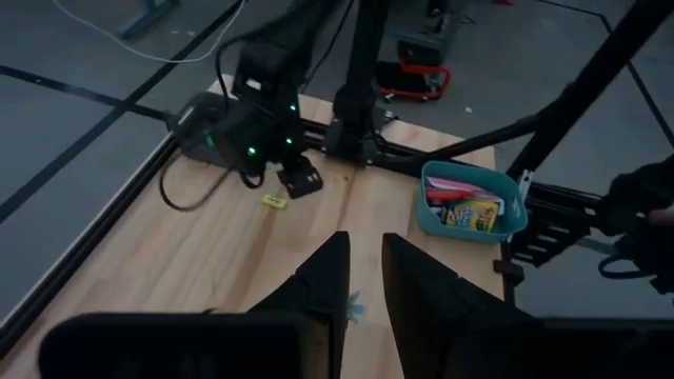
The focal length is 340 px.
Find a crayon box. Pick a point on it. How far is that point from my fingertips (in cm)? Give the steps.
Where the fingertips would meet: pixel (370, 252), depth ~ 11.0 cm
Crayon box: pixel (471, 215), depth ~ 66.6 cm
Ahead = object depth - fingertip depth = 66.6 - 11.0 = 55.6 cm
Right of the fingertips ~ 24.8 cm
Down from the fingertips ~ 2.5 cm
Total distance = sqrt(ahead**2 + right**2 + down**2) = sqrt(55.6**2 + 24.8**2 + 2.5**2) = 60.9 cm
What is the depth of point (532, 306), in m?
1.561
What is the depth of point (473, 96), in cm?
258.2
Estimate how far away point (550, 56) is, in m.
3.172
